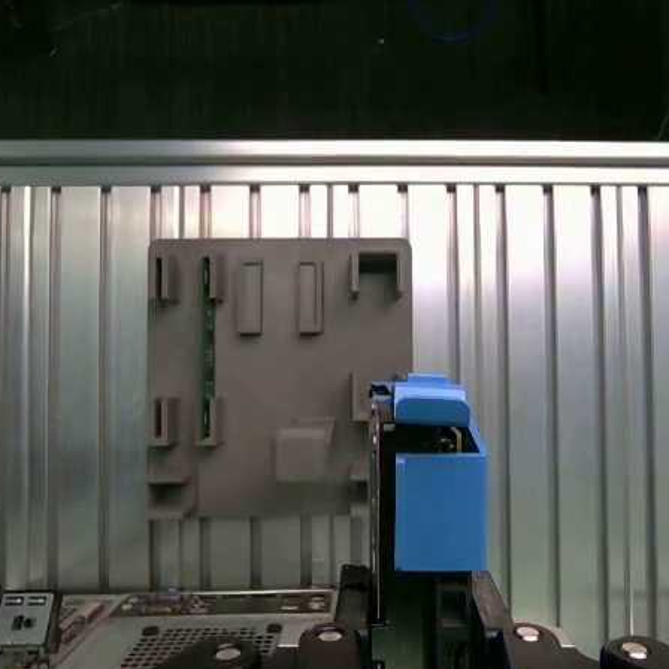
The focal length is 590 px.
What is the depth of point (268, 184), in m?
0.473
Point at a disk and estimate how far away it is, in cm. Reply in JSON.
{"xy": [436, 489], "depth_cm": 12.1}
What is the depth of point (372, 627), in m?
0.128
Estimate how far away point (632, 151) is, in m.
0.482
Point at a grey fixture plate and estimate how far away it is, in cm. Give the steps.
Location: (281, 378)
Edge pixels: (279, 239), (279, 515)
Apparent span = 515 − 239 = 276 px
Physical span ≈ 21.5 cm
Depth = focal length × physical span ÷ apparent span = 590 × 21.5 ÷ 276 = 46.0 cm
